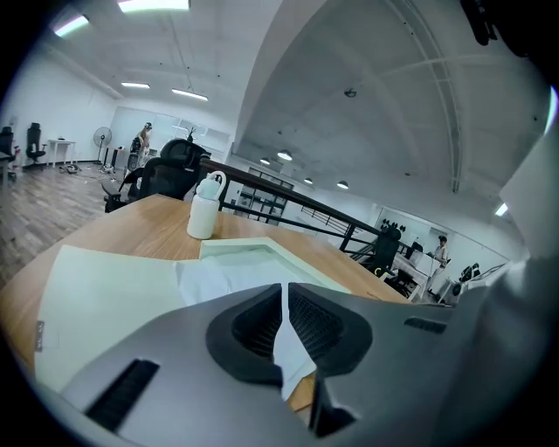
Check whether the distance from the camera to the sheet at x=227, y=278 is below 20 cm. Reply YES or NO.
NO

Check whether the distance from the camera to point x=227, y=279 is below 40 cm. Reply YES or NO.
YES

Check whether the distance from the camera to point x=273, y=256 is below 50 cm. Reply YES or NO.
YES

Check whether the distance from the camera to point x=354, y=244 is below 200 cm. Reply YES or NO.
NO

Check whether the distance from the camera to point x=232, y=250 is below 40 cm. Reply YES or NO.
YES

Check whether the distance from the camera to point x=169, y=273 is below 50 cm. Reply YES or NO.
YES

